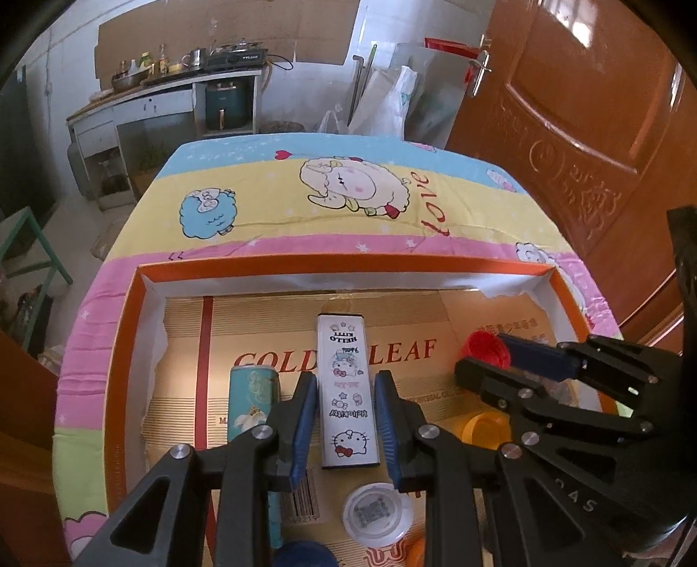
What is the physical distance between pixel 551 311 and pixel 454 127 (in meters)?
0.910

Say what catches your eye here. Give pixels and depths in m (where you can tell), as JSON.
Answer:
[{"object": "red cap", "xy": [485, 347], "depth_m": 0.143}, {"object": "wooden door", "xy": [588, 111]}, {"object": "clear round lid", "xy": [378, 515]}, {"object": "teal can", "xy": [252, 399], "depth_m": 0.102}, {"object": "yellow-orange lid", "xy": [483, 425], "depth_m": 0.115}, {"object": "orange-rimmed tray", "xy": [333, 268], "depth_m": 0.149}]

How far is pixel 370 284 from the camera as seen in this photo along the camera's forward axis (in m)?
0.164

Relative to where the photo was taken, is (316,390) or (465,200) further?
(465,200)

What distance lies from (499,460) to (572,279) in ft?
0.976

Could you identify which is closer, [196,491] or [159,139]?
[196,491]

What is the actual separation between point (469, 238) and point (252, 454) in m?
0.244

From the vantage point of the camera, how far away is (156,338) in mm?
122

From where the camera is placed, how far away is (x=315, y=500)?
3.55 inches

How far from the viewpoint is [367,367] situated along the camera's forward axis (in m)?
0.125

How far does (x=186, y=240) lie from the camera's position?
181mm

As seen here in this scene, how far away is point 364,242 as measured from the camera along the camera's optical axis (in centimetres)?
20.6

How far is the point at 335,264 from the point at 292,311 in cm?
3.5

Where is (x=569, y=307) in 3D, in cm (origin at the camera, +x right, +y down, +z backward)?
(17.9, 1.5, -16.9)

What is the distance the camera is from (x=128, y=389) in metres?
0.090

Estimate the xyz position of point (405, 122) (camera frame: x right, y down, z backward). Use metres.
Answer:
(0.326, -0.935, -1.370)

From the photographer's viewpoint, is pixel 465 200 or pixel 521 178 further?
pixel 521 178

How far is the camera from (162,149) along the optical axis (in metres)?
1.291
